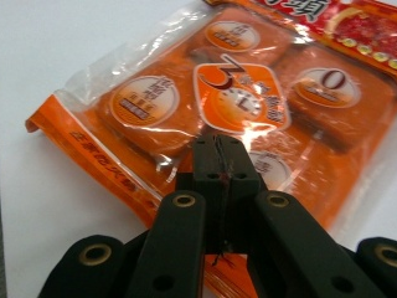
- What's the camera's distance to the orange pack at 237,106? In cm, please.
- 14.6 cm from the camera.
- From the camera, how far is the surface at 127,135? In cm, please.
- The camera is 13.0 cm from the surface at 127,135.
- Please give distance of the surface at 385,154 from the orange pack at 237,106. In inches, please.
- ~3.7 in
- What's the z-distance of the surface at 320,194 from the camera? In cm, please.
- 13.1 cm.
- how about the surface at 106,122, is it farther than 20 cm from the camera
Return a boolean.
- false
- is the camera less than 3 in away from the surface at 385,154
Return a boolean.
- false
